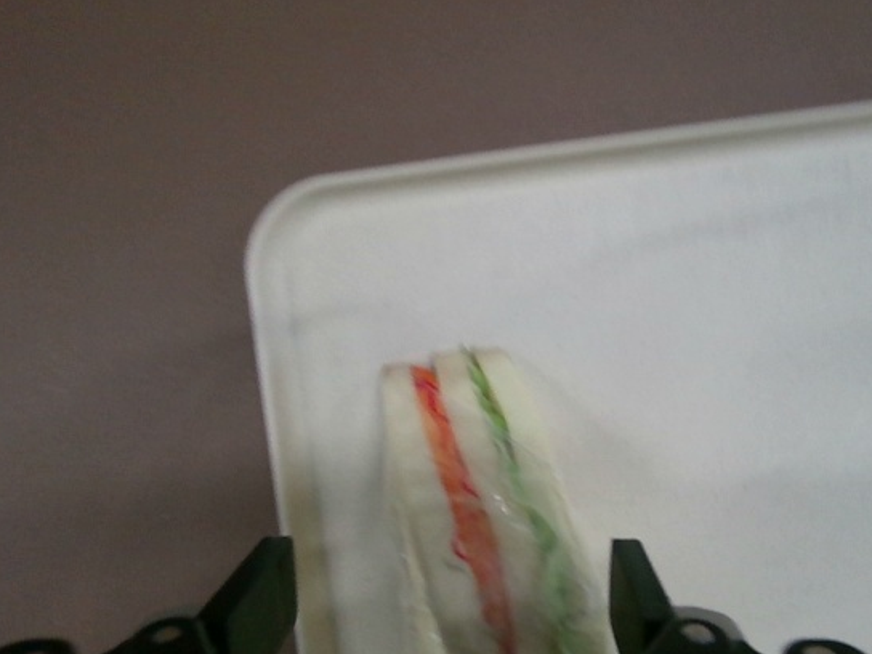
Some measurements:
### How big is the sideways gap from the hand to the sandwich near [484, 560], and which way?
right by 0.7 centimetres

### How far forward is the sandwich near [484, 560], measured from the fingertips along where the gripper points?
about 2.4 centimetres

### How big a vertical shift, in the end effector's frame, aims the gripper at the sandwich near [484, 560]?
down by 1.3 centimetres

